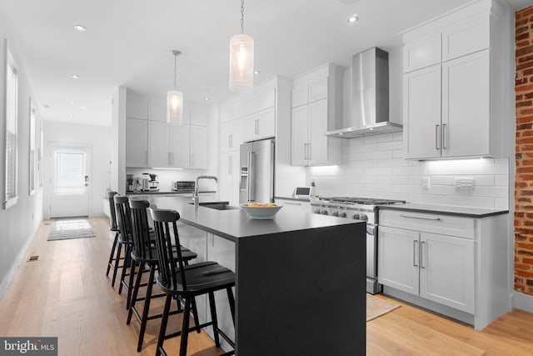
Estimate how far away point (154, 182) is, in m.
6.266
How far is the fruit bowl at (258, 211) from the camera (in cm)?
205.3
